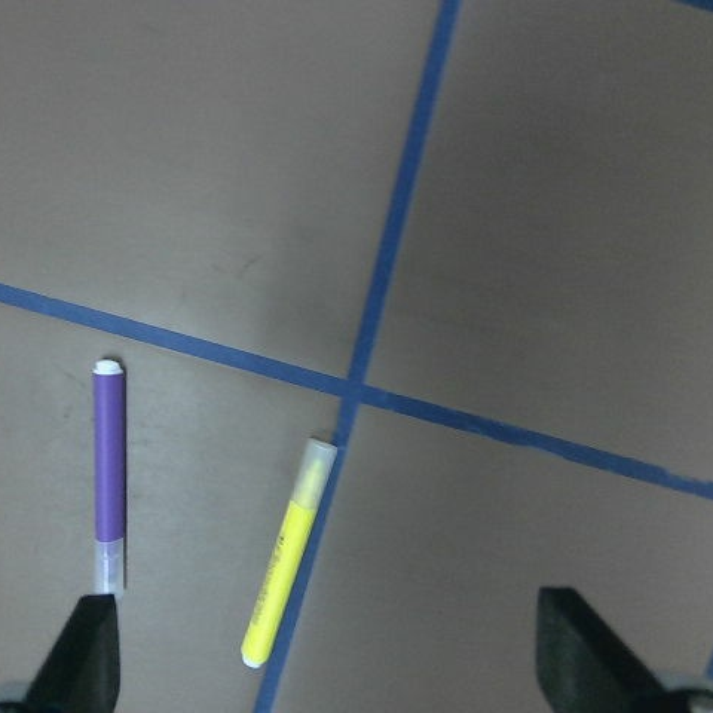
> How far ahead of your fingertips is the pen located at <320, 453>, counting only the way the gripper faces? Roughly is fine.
Something like 21 centimetres.
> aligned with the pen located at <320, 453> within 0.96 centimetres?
No.
